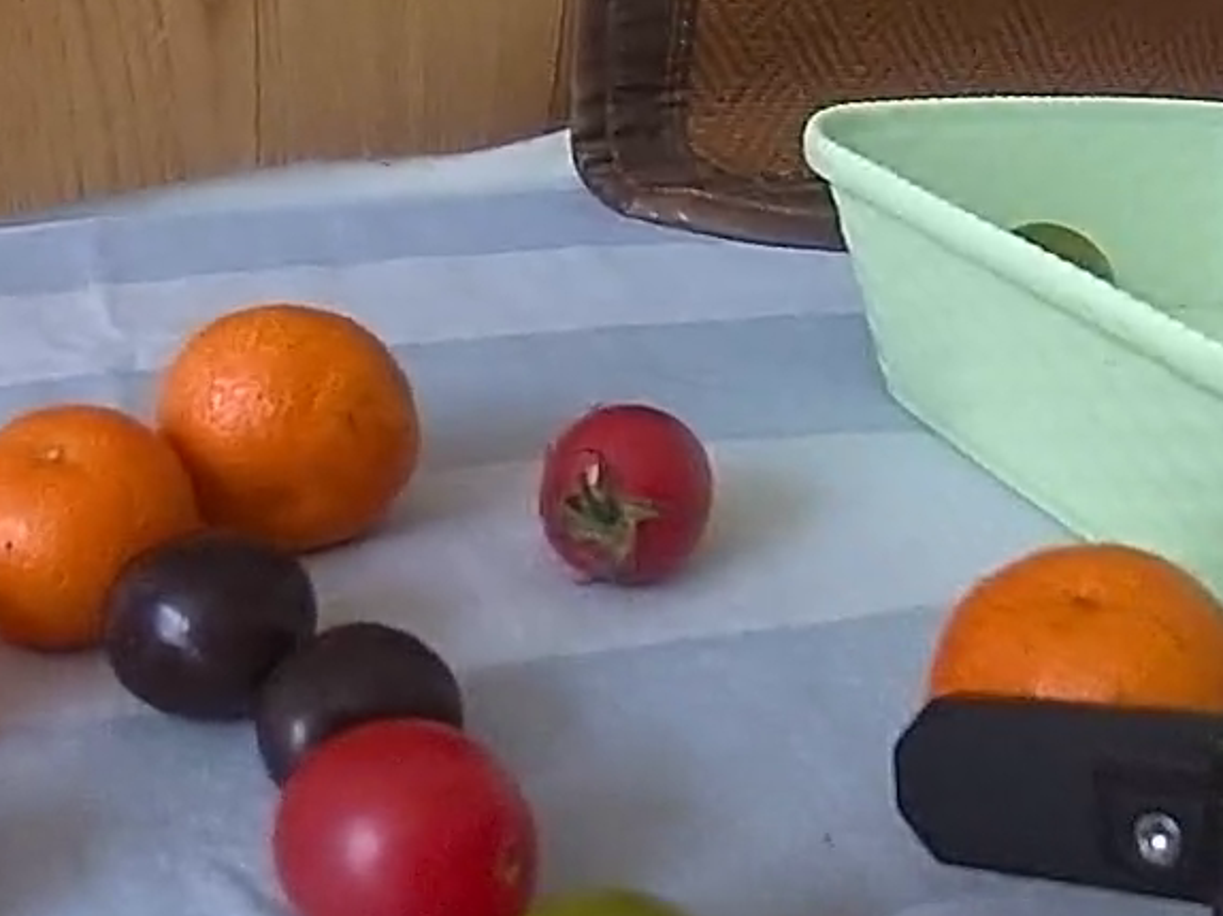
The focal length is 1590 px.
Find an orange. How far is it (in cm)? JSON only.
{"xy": [288, 403], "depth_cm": 23.4}
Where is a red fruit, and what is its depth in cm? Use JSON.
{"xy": [631, 471], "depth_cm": 24.1}
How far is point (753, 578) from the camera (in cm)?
26.0
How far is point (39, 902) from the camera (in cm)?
18.5
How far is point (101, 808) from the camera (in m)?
0.20
